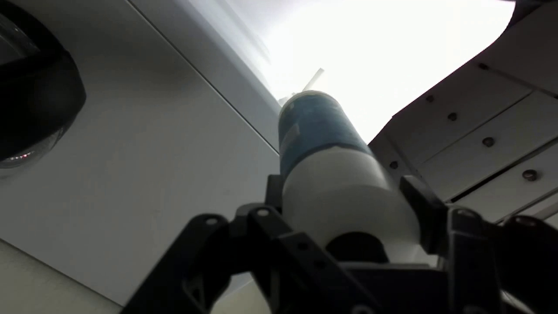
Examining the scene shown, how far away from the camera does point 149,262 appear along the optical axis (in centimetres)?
44.9

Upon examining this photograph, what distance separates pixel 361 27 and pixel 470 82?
767mm

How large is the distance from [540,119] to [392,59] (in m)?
0.548

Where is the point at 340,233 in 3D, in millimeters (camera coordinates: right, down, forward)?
(25, 31, 131)

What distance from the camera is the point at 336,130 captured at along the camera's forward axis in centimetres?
17.5

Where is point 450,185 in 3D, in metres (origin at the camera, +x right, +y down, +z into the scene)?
(0.490, 0.078, 0.925)

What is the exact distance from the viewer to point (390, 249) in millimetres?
132

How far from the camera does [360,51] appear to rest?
0.616 m

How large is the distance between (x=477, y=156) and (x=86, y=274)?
97.8 centimetres

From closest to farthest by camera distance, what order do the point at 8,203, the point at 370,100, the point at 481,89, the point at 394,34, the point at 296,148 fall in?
the point at 296,148, the point at 8,203, the point at 394,34, the point at 370,100, the point at 481,89

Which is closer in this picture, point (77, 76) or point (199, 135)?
point (77, 76)

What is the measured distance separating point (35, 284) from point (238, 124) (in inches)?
14.41

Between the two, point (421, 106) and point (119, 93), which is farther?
point (421, 106)

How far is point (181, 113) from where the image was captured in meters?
0.339

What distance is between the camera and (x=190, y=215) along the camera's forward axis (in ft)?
1.344

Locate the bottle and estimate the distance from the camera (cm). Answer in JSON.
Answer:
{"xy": [323, 126], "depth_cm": 18.0}

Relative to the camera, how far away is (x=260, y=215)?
121 millimetres

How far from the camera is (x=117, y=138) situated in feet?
1.151
